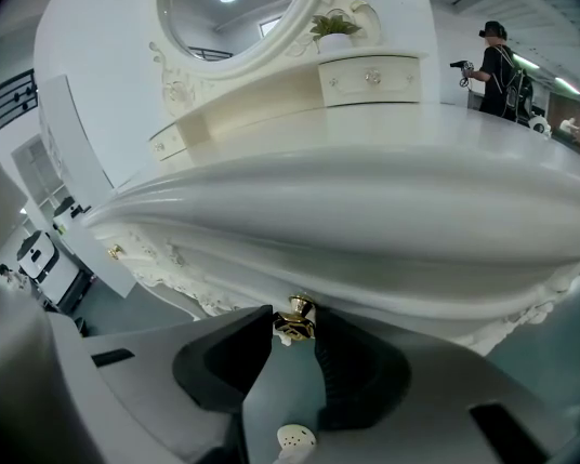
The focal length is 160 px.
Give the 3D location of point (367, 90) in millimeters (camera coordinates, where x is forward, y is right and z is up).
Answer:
(192, 122, 225)

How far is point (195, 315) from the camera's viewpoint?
0.669m

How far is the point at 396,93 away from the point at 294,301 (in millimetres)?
322

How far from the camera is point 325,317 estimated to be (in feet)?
0.296

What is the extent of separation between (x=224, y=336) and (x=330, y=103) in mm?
332

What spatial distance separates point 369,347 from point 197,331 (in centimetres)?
7.3

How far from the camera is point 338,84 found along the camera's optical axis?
0.668 feet

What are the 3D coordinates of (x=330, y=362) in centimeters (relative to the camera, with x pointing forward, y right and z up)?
(8.1, 2.4, -7.9)

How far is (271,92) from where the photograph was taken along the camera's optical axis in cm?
28.5

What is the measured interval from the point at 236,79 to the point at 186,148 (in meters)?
0.230

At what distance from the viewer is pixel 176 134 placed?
1.155 feet

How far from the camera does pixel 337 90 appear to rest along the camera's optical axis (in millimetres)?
211

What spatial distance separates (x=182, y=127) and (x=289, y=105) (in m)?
0.294

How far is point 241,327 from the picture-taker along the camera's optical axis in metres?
0.072

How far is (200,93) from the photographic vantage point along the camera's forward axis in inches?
14.02

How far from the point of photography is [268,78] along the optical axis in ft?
0.752

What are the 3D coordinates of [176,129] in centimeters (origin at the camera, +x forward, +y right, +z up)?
(34.2, -30.6, 27.3)
